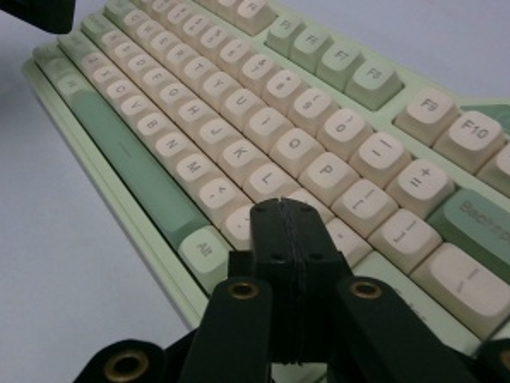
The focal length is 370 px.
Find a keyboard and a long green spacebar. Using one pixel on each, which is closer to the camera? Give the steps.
Keyboard: pixel (225, 108), depth ≈ 17.8 cm
Long green spacebar: pixel (178, 218), depth ≈ 15.1 cm
Comparison: 15.1 < 17.8
Closer to the camera: long green spacebar
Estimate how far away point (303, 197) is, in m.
0.143
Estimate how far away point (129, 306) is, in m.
0.165
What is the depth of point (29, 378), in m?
0.156
